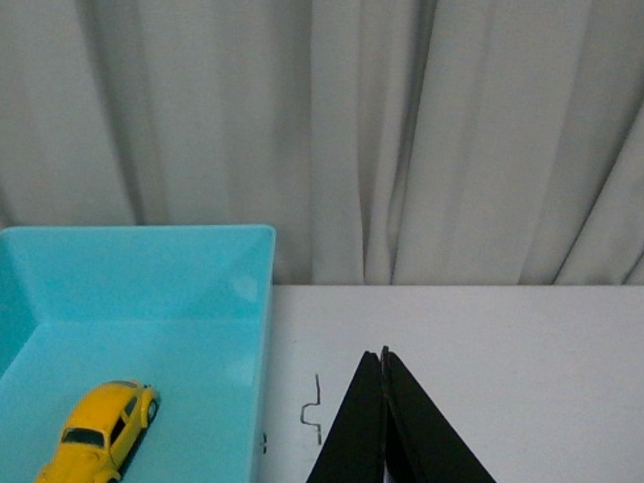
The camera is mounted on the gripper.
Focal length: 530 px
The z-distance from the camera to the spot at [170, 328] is 492 millimeters.
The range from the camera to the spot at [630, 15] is 422 millimeters.
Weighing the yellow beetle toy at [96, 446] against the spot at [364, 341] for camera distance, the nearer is the yellow beetle toy at [96, 446].
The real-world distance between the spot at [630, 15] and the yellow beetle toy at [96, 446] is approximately 513 millimeters.
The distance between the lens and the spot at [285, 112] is 465 millimeters.
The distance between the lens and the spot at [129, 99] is 452 millimeters.
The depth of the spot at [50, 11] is 392 millimeters.
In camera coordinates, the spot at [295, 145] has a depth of 483 millimeters.
